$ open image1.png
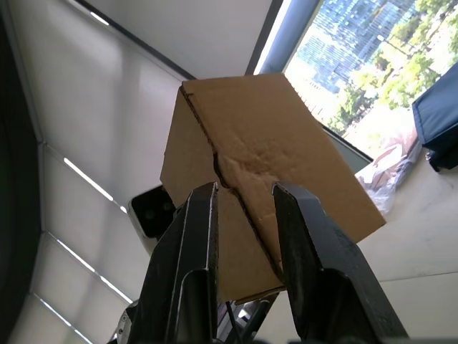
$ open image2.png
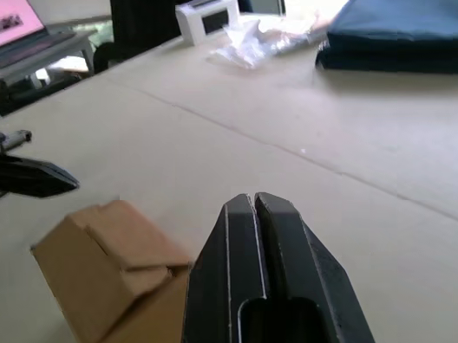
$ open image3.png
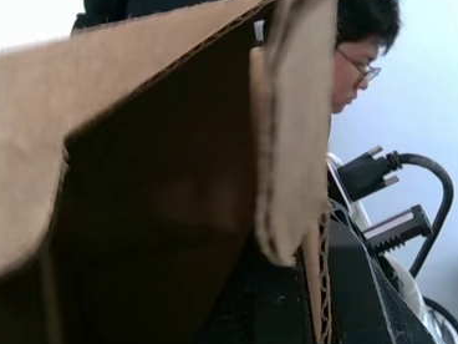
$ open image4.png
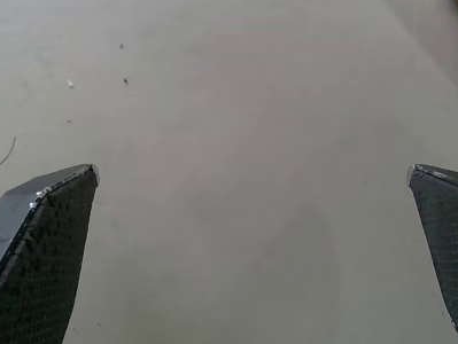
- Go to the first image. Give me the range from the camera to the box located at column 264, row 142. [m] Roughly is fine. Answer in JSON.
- {"answer_m": 0.13}
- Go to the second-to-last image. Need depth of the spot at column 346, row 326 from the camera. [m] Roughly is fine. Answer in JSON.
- {"answer_m": 0.06}
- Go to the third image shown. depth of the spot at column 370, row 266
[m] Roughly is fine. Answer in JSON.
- {"answer_m": 0.07}
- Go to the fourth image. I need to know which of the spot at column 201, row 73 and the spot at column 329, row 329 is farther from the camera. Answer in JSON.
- {"answer": "spot at column 201, row 73"}
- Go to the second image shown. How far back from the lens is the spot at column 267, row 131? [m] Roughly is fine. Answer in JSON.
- {"answer_m": 0.38}
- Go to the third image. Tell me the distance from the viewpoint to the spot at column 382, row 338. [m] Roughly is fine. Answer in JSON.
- {"answer_m": 0.06}
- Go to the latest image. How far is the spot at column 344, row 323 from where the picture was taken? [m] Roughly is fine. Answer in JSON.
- {"answer_m": 0.11}
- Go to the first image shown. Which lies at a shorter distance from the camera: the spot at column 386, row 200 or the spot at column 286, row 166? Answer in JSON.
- {"answer": "spot at column 286, row 166"}
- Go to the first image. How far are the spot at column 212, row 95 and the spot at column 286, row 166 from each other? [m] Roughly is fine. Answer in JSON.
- {"answer_m": 0.05}
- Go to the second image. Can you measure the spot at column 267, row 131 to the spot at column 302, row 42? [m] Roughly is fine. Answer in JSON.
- {"answer_m": 0.26}
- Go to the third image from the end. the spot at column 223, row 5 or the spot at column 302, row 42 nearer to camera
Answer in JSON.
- {"answer": "spot at column 302, row 42"}
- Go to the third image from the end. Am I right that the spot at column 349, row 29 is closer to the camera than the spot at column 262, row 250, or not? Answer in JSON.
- {"answer": false}
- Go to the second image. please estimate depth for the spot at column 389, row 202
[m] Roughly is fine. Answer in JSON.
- {"answer_m": 0.25}
